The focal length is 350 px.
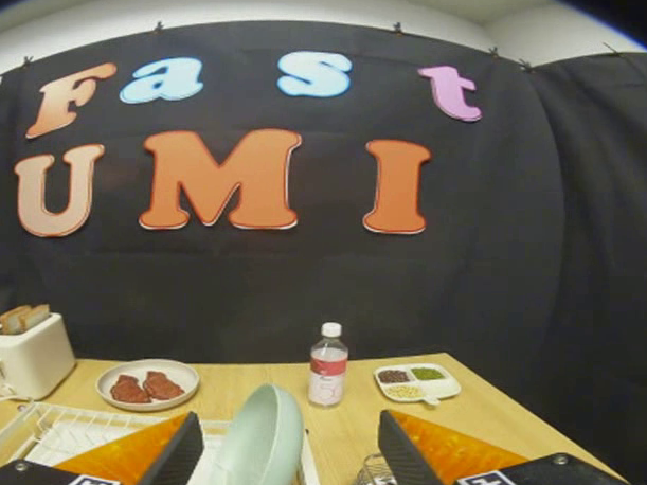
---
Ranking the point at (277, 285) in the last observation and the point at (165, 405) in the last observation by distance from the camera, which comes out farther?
the point at (277, 285) in the last observation
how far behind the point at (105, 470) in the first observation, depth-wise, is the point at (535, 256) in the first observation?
around 74.6 cm
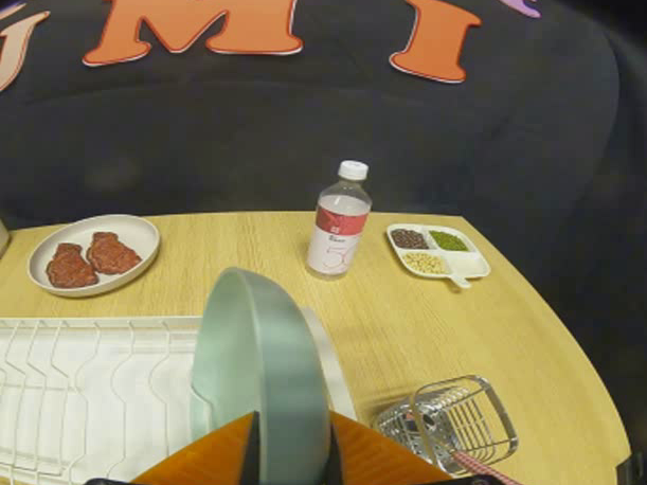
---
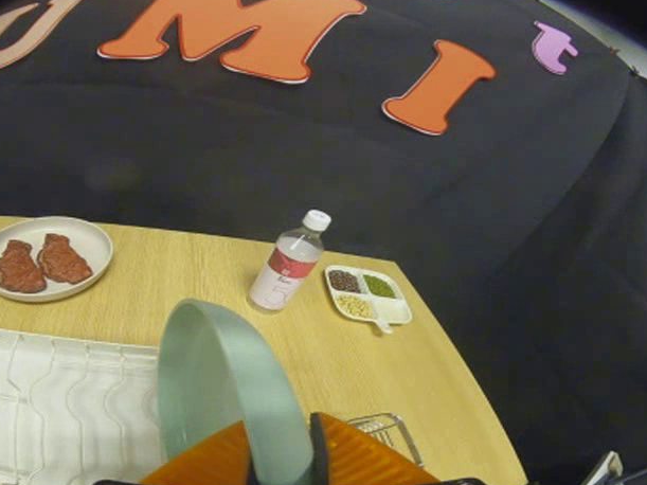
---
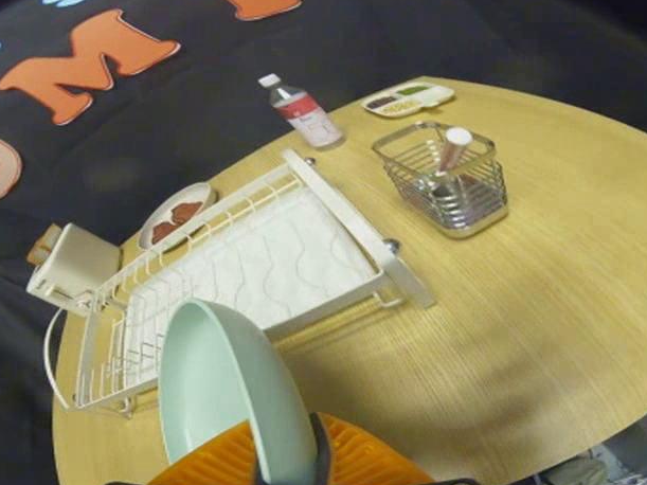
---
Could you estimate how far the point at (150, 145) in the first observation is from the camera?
around 66.5 cm
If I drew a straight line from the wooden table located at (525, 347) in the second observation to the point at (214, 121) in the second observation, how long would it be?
around 58.8 cm
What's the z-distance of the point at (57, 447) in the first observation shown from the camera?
around 30.0 cm
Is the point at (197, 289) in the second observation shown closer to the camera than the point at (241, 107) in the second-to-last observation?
yes
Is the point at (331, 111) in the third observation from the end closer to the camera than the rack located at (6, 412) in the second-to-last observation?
no
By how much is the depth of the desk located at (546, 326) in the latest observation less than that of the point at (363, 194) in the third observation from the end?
18.5 cm
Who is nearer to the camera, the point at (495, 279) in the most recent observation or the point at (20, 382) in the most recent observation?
the point at (495, 279) in the most recent observation
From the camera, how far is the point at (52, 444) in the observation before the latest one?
around 18.3 cm
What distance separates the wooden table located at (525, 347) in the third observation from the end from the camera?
around 40.5 cm
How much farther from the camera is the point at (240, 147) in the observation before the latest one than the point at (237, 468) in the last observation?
44.6 cm
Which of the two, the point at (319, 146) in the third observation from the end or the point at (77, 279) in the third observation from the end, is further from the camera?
the point at (319, 146) in the third observation from the end
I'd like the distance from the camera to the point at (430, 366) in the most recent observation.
around 22.8 cm
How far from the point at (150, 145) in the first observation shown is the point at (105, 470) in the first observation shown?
around 74.6 cm
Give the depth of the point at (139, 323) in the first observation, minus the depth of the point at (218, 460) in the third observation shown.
59.5 cm
